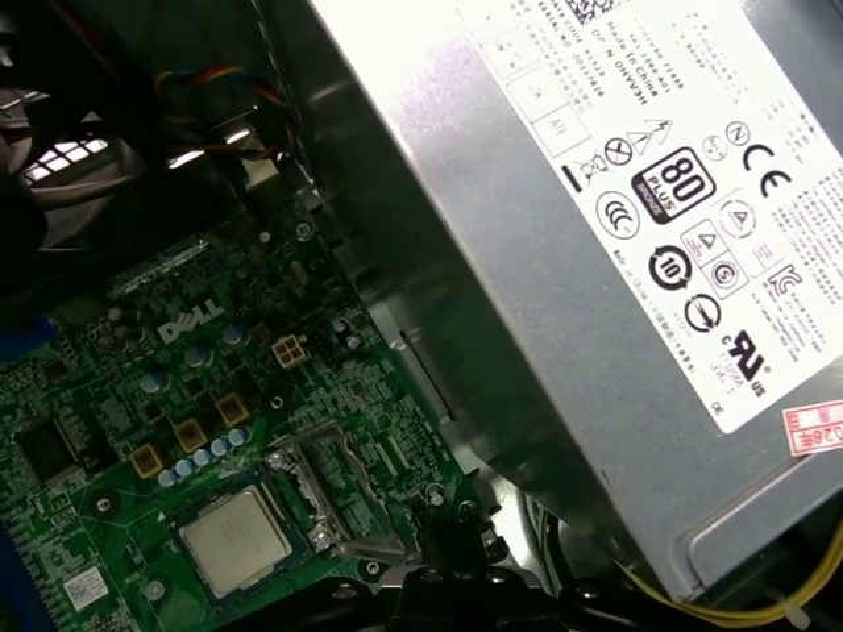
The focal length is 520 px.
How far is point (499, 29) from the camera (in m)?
0.080
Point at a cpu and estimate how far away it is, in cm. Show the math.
Location: (239, 540)
Edges: (196, 566), (276, 519)
Apparent size = sqrt((276 - 196)^2 + (566 - 519)^2) = 93 px
Physical size: about 3.4 cm
Depth = focal length * physical size / apparent size = 520 * 3.4 / 93 = 19.0 cm
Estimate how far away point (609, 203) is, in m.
0.079
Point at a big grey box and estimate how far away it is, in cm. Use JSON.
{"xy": [632, 263], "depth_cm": 7.8}
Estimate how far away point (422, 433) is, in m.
0.213
